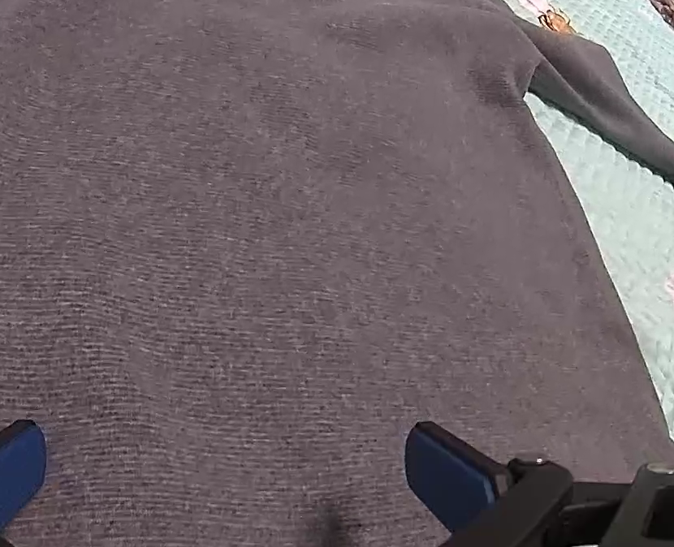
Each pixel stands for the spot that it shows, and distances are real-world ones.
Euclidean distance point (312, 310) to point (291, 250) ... 2.4 cm
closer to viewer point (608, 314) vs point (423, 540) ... Point (423, 540)
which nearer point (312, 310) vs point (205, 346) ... Point (205, 346)
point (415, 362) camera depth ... 22.4 cm
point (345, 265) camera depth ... 23.0 cm
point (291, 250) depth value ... 22.0 cm
